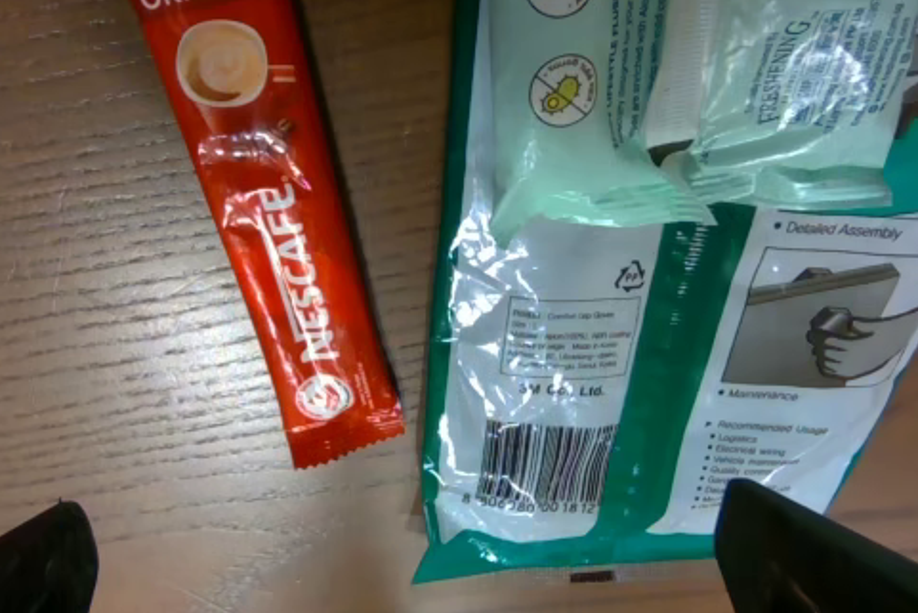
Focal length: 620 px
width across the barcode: 36 mm
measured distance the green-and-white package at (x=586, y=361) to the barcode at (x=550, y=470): 36 mm
